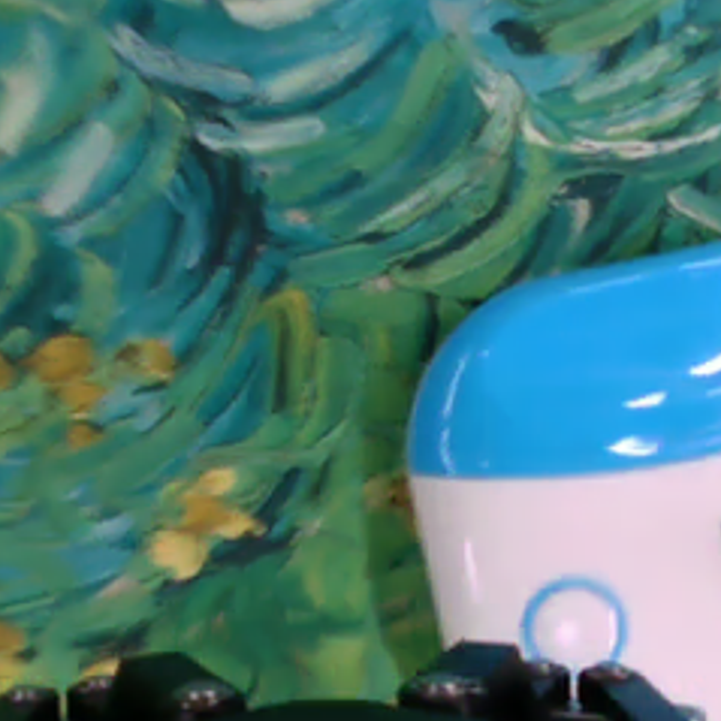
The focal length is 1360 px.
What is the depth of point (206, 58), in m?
0.358
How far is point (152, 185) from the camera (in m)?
0.354
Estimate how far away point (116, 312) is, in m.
0.352
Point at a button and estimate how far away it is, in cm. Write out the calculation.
Location: (571, 619)
Opposite edges: (523, 622), (625, 622)
Span in pixels = 625 - 523 = 102 px
True span ≈ 2.6 cm
Distance = focal length × true span / span in pixels = 1360 × 2.6 / 102 = 34.7 cm
